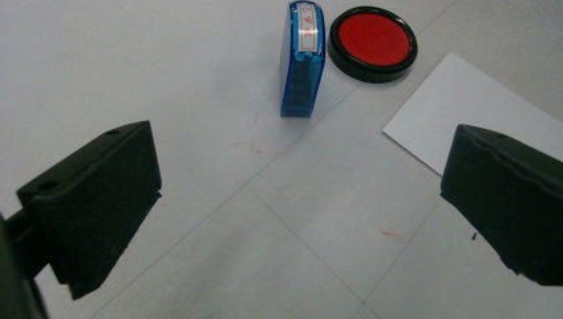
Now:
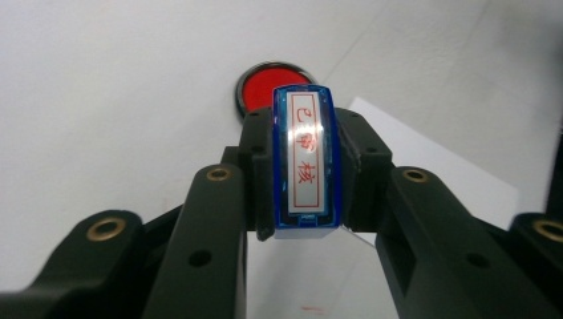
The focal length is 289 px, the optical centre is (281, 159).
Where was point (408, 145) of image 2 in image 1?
[503, 104]
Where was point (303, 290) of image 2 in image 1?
[384, 215]
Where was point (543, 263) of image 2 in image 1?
on the gripper
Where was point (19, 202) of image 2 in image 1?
[132, 92]
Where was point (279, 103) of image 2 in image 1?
moved
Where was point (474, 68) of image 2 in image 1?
out of view
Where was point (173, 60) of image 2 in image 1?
out of view
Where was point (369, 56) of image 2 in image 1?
[466, 18]
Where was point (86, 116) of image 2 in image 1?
[193, 33]
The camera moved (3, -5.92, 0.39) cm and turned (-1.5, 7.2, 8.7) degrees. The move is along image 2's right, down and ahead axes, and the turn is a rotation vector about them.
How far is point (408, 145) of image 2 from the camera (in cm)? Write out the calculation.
In image 1: (503, 104)
Lens distortion: small
Without the rotation = (503, 104) rotated by (1.5, -7.2, -8.7) degrees = (441, 73)
Shift in y = 73 − 145 = -72 px
Pixels from centre = 73 − 159 = -86 px
Depth = (focal length × move down − pixels from centre × move ahead) ÷ shift = (289 × (-5.92) − (-86) × 0.39) ÷ (-72) = (-1710.88 − (-33.54)) ÷ (-72) = -1677.34 ÷ (-72) = 23.3 cm
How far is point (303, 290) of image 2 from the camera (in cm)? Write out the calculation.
In image 1: (384, 215)
Lens distortion: small
Without the rotation = (384, 215) rotated by (1.5, -7.2, -8.7) degrees = (351, 192)
Shift in y = 192 − 290 = -98 px
Pixels from centre = 192 − 159 = 33 px
Depth = (focal length × move down − pixels from centre × move ahead) ÷ shift = (289 × (-5.92) − 33 × 0.39) ÷ (-98) = (-1710.88 − 12.87) ÷ (-98) = -1723.75 ÷ (-98) = 17.6 cm
